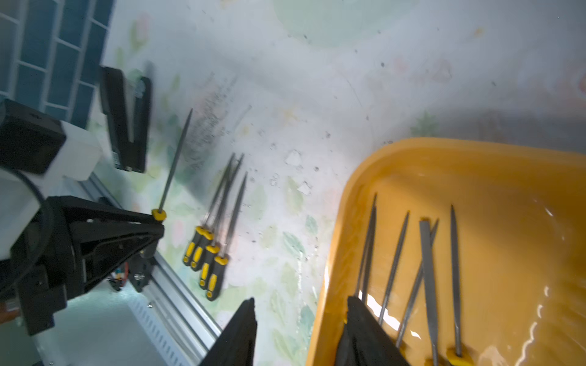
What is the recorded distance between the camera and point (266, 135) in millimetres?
257

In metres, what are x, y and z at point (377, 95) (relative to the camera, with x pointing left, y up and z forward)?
(-0.081, 0.087, 0.203)

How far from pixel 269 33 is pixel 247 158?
145mm

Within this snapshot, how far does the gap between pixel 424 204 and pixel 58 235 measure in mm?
276

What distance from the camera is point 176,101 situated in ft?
1.077

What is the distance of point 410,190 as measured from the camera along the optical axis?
0.619 feet

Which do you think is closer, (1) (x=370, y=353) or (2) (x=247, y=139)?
(1) (x=370, y=353)

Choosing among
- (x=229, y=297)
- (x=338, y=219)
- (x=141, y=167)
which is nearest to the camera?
(x=338, y=219)

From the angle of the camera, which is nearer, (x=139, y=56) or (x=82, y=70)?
(x=139, y=56)

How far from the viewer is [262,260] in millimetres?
263

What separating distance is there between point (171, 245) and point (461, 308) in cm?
38.3

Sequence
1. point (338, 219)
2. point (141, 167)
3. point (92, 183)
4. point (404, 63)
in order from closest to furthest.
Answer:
point (338, 219)
point (404, 63)
point (141, 167)
point (92, 183)

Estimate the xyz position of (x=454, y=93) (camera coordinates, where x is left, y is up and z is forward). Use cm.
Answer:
(-13.7, 7.7, 17.7)

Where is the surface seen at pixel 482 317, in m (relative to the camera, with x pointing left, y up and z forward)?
(-0.152, -0.097, 0.167)

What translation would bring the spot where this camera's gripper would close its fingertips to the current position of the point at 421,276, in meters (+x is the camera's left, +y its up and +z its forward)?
(-0.113, -0.022, 0.089)

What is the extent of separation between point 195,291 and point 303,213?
8.61 inches

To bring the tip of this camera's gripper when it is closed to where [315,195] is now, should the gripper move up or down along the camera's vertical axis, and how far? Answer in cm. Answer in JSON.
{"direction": "up", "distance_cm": 4.5}

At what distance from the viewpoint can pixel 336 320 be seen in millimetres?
194

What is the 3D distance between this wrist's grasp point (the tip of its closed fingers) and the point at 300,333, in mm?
182

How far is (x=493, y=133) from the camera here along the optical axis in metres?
0.167

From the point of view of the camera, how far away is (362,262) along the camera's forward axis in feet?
0.674

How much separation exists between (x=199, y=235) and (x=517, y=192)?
342mm

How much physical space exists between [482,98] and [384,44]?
0.097 meters

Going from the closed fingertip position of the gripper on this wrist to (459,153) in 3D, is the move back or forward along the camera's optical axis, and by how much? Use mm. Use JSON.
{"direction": "forward", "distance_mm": 34}

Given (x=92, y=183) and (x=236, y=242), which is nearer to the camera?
(x=236, y=242)

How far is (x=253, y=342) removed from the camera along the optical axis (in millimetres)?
90

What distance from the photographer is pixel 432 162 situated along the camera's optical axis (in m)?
0.168
